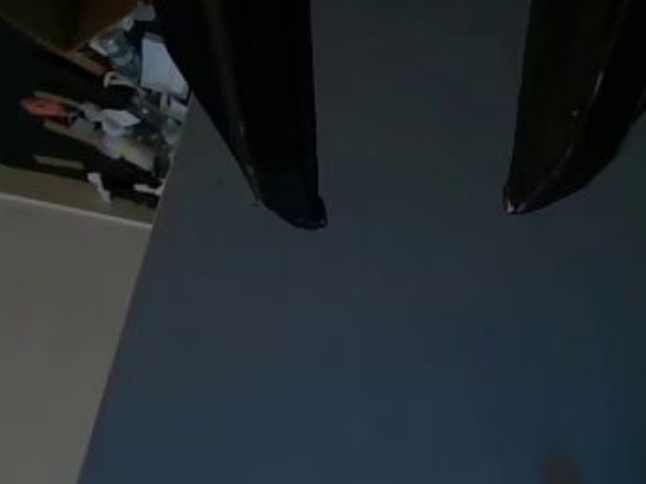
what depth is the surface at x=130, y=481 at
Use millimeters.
346 mm

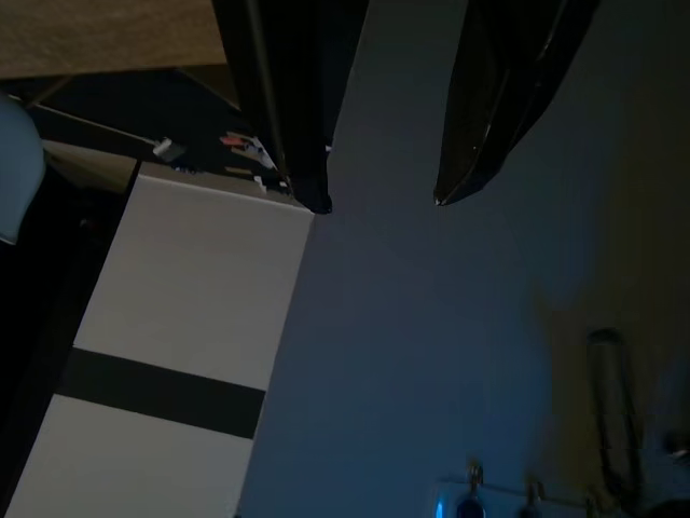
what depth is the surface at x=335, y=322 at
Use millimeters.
371 mm

